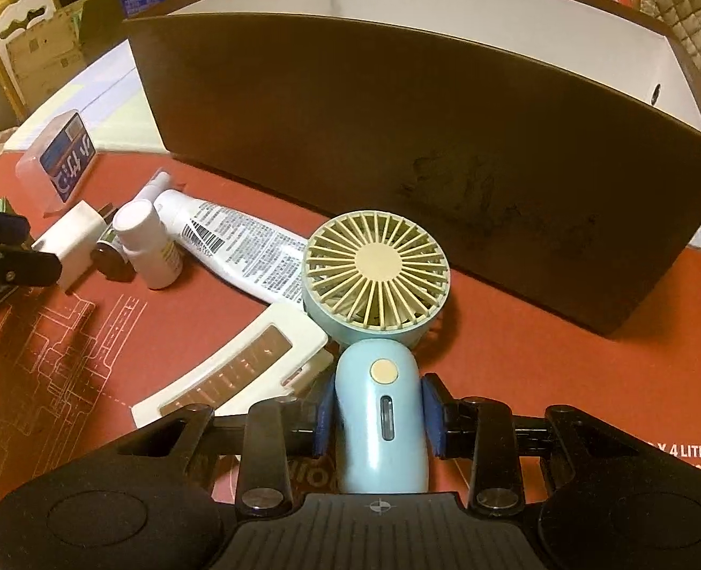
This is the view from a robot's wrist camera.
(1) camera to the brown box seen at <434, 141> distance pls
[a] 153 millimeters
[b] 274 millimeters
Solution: a
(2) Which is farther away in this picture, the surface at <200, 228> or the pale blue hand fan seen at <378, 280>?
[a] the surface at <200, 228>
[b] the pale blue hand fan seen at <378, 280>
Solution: a
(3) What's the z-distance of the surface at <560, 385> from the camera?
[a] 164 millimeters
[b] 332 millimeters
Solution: a
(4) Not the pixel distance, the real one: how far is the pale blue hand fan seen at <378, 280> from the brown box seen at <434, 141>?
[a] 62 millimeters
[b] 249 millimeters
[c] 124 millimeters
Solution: a
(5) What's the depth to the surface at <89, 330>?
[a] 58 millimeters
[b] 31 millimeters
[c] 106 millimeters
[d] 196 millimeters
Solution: d
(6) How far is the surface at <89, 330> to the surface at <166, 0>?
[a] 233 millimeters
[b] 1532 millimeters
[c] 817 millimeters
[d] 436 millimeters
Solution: a
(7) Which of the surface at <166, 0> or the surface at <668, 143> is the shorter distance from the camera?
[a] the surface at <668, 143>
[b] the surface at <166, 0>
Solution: a
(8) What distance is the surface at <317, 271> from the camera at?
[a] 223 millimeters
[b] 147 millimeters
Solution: b
